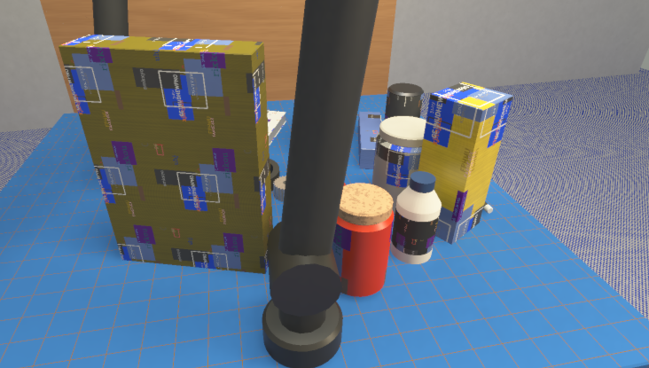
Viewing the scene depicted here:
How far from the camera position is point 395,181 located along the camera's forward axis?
599 millimetres

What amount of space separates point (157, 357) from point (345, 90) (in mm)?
327

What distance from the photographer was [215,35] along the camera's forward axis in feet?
3.352

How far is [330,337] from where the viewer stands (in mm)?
402

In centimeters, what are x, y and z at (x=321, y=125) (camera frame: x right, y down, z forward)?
(-0.2, -4.1, 29.3)

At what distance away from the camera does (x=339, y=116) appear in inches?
11.47

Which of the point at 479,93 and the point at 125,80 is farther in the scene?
the point at 479,93

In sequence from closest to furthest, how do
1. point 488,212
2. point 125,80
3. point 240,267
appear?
point 125,80, point 240,267, point 488,212

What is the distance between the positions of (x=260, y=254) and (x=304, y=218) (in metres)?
0.188

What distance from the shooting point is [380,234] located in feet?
1.453

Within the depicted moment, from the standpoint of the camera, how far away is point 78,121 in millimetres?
906

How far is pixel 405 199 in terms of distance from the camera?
1.678ft

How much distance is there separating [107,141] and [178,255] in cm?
16.4

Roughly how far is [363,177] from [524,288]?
12.23 inches

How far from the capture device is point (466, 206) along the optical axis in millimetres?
559

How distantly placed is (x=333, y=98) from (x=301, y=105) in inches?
0.97

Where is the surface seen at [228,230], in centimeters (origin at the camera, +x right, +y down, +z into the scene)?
(-11.3, 5.4, 48.8)

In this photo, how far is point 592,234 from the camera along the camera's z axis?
84.40 inches

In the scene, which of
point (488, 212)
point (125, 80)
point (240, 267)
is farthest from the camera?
point (488, 212)

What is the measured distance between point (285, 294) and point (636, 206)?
269.2 cm

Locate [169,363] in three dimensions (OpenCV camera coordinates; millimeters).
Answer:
(-153, 177, 410)
